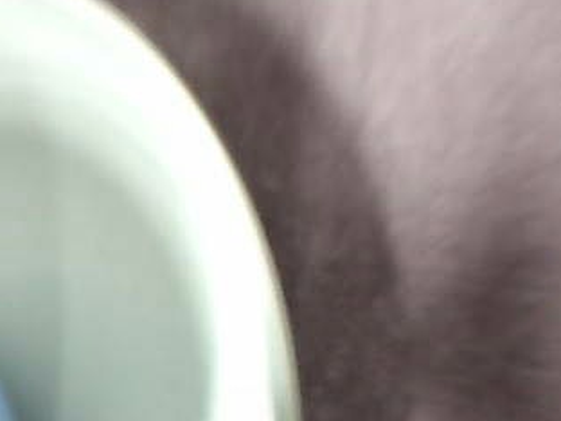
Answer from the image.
* **depth to the spot at pixel column 184, row 51:** 7.2 inches.
* **depth to the spot at pixel column 164, row 103:** 6.1 inches.
* **depth to the spot at pixel column 364, row 321:** 6.0 inches.
